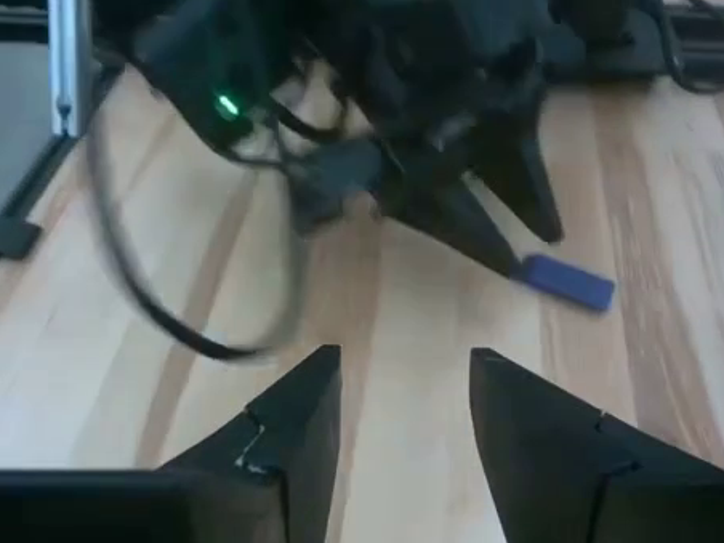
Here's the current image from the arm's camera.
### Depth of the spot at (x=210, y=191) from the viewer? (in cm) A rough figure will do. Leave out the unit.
34

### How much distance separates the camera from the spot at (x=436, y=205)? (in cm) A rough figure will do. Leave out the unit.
25

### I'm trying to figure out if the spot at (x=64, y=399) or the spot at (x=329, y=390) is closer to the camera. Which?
spot at (x=329, y=390)

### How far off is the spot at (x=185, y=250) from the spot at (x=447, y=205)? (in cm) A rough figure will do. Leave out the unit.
16

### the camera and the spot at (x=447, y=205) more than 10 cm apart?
Yes

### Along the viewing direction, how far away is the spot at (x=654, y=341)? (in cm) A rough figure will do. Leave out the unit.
27

